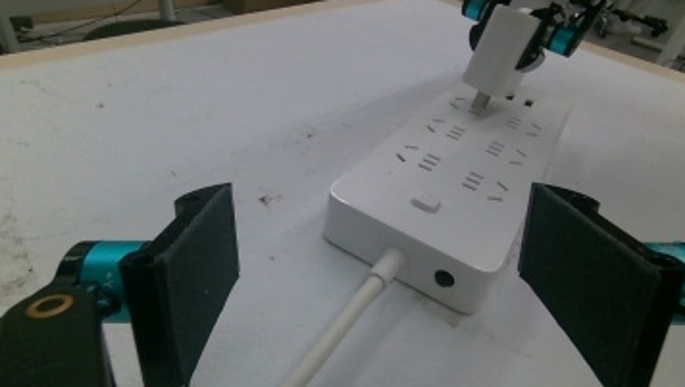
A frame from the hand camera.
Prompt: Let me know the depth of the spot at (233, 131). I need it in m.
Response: about 0.288 m

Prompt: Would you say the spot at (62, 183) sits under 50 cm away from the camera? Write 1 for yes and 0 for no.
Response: 1

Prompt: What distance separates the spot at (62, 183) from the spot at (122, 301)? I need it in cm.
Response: about 19.2 cm

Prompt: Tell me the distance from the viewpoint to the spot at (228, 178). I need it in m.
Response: about 0.249 m

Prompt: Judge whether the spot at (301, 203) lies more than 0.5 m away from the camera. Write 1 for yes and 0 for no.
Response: 0

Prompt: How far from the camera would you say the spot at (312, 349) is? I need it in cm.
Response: about 15.4 cm

